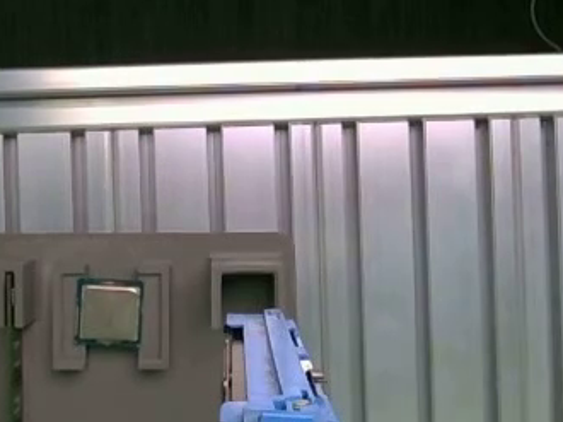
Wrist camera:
camera to the point at [38, 200] distance pls
38.3cm

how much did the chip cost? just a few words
can't tell from the photo

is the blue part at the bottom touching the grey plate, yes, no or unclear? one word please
unclear

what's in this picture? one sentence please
a square processor chip sits in a holder on a grey-brown plate, with a blue part beside it and a ribbed silver metal surface behind.

The point at [38, 200] to the square processor chip at [110, 313], how far?
7.9cm

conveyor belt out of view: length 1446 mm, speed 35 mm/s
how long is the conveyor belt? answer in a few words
1446 mm

